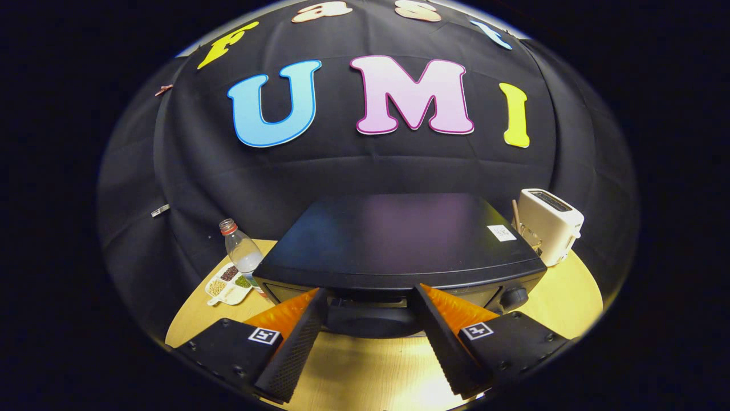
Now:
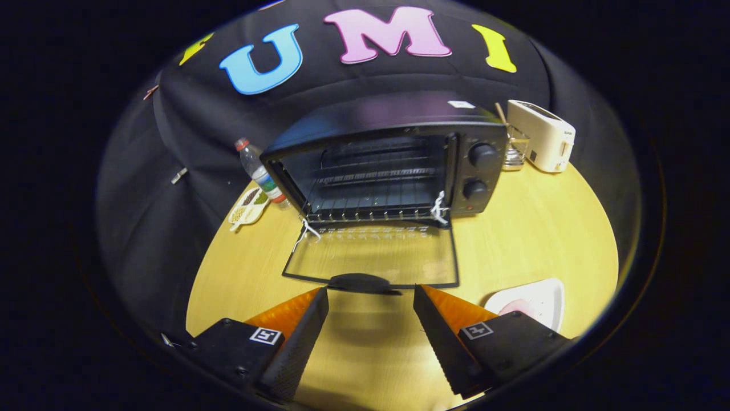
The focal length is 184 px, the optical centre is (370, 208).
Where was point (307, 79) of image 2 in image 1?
[315, 144]
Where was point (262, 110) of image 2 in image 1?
[257, 170]
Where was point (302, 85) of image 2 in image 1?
[307, 151]
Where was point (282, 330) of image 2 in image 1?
on the gripper
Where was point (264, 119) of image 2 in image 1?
[259, 181]
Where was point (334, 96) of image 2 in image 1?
[340, 173]
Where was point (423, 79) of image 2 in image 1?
[439, 164]
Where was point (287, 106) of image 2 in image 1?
[285, 173]
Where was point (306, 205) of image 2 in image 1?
hidden
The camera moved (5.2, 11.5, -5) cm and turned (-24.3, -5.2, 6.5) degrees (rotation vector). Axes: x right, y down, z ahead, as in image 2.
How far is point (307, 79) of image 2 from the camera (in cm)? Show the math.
Match in image 1: (315, 144)
Lens distortion: too large to triangulate
Depth ≈ 45.5 cm
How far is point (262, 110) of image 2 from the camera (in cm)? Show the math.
Match in image 1: (257, 170)
Lens distortion: too large to triangulate
Depth ≈ 53.0 cm
